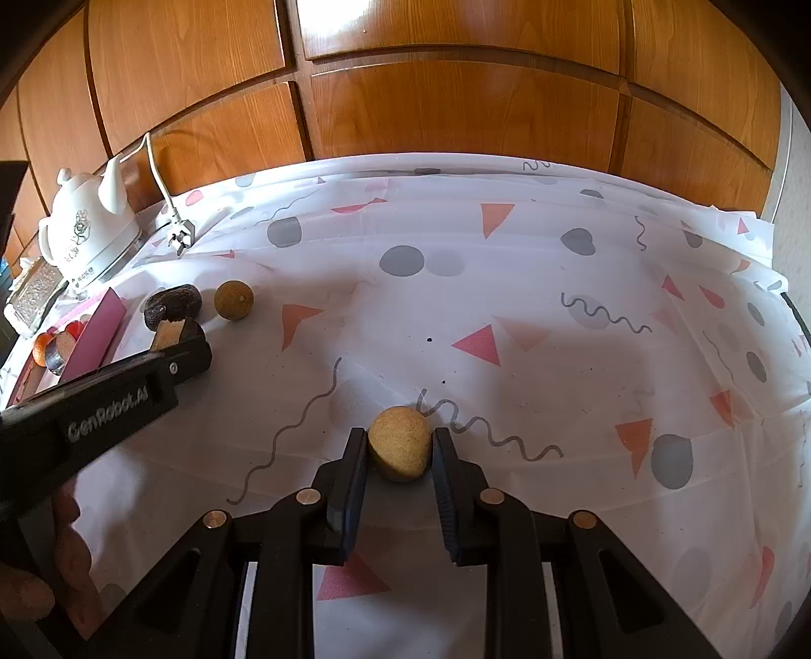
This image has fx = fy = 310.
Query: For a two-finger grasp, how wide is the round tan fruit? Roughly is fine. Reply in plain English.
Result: Measured across, the round tan fruit comes to 2 centimetres.
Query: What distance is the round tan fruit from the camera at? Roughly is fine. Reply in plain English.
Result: The distance between the lens and the round tan fruit is 11 centimetres.
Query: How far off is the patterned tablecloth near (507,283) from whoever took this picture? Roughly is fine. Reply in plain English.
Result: The patterned tablecloth appears at a camera distance of 19 centimetres.
